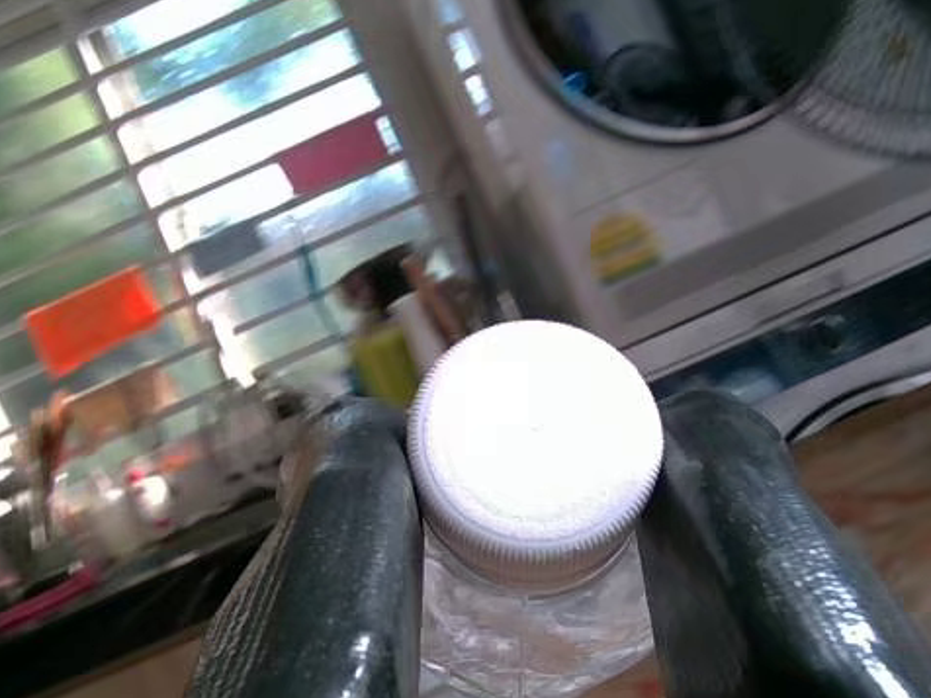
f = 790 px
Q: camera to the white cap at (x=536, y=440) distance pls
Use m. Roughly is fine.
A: 0.09 m
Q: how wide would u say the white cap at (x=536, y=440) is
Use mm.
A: 28 mm
